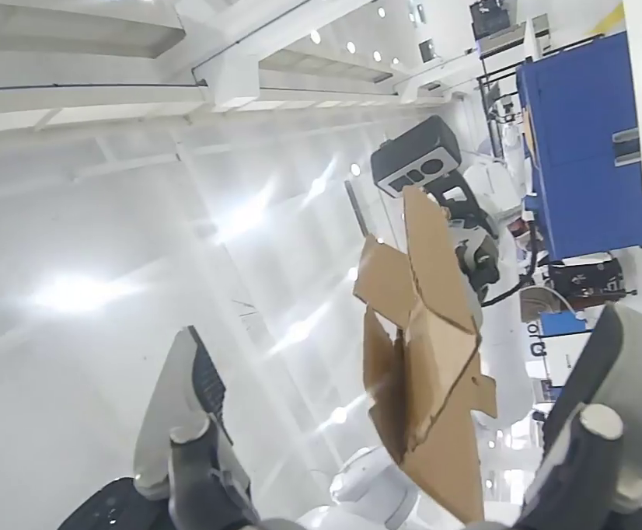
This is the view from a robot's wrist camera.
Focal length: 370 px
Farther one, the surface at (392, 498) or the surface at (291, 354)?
The surface at (291, 354).
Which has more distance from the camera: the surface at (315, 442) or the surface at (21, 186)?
The surface at (315, 442).
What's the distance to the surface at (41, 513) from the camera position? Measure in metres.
About 2.83 metres.
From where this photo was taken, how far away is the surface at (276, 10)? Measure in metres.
About 4.38 metres.
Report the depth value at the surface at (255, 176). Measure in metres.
About 5.26 metres.
